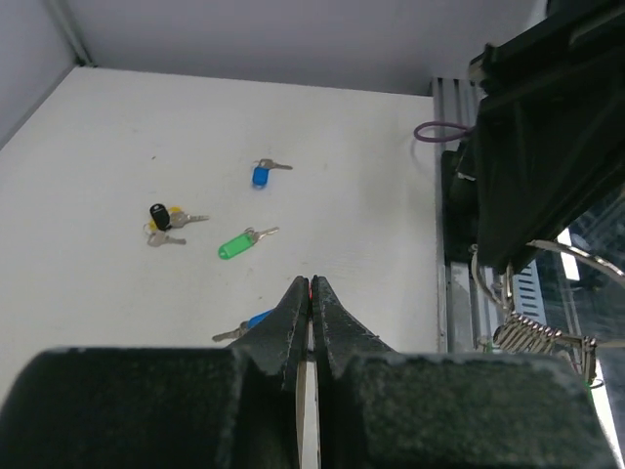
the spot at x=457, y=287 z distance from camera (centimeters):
48.0
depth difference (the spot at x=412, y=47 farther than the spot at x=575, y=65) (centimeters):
52.5
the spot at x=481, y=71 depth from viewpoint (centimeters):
18.6
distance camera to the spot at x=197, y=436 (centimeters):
3.0
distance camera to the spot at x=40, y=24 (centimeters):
70.4
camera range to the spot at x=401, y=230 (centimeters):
52.6
